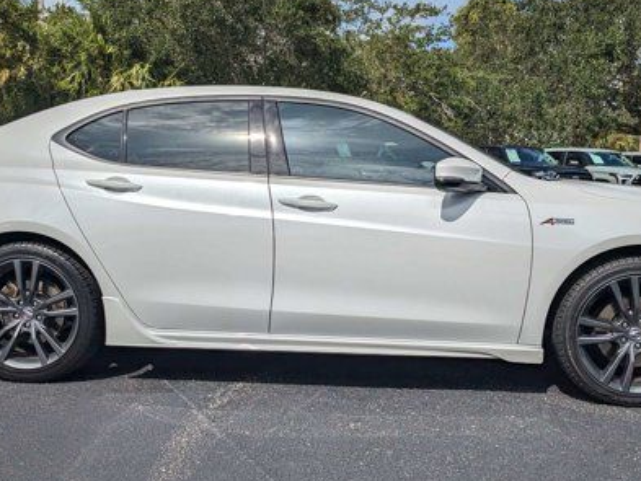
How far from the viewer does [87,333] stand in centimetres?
470

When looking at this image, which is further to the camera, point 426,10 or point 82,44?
point 426,10

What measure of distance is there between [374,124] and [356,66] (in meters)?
20.5

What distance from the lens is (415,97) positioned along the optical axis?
90.5 ft

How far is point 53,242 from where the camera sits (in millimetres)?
4734

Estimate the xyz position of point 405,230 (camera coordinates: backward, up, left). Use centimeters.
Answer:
(-445, 5, -43)

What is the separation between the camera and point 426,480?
139 inches

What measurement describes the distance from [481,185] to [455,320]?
712mm

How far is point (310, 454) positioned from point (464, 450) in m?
0.69

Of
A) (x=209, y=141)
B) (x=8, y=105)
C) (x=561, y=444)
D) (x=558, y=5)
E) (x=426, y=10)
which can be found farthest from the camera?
(x=558, y=5)

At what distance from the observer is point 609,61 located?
110 feet

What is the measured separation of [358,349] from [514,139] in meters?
26.7

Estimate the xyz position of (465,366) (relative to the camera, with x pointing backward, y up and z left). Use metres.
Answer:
(-5.32, -0.77, -0.89)

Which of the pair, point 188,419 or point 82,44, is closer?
point 188,419

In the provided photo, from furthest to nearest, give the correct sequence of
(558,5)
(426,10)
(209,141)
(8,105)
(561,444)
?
(558,5) → (426,10) → (8,105) → (209,141) → (561,444)

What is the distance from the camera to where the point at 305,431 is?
4092 millimetres

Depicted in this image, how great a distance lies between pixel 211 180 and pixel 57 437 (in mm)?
1521

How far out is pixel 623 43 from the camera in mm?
33299

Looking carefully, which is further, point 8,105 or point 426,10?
point 426,10

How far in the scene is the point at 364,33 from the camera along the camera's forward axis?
26512mm

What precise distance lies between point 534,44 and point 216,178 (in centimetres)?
3152

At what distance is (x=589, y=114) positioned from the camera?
31.4 meters

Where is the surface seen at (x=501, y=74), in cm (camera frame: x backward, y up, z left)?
(-3061, 582, -634)
